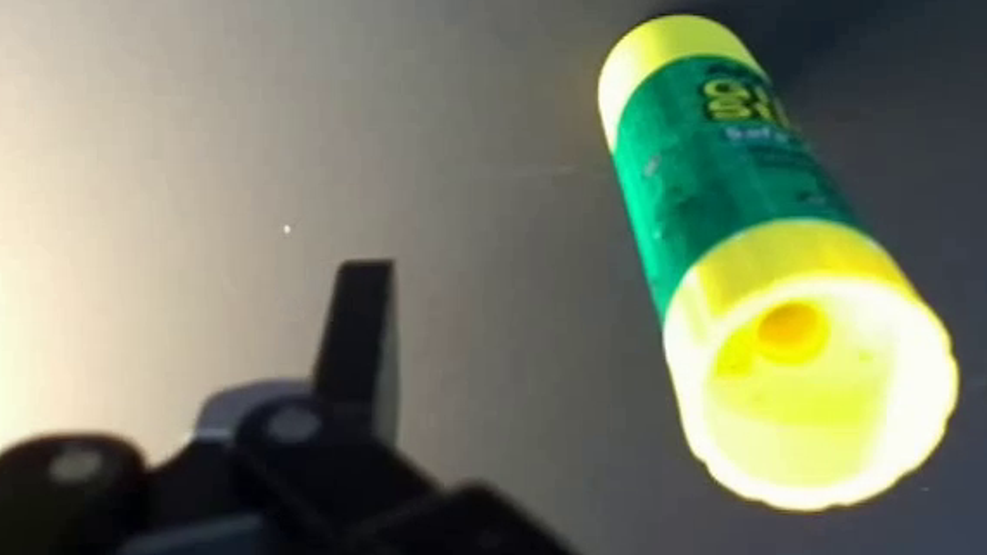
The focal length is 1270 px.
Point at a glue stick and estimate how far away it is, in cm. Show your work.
Position in the image: (806, 339)
Endpoints: (663, 328), (843, 200)
Apparent span = sqrt((843 - 663)^2 + (328 - 200)^2) = 221 px
Actual span: about 2.8 cm
Distance from the camera = focal length * actual span / apparent span = 1270 * 2.8 / 221 = 16.1 cm
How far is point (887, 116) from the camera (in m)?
0.254
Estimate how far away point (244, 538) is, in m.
0.112
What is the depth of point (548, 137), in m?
0.256
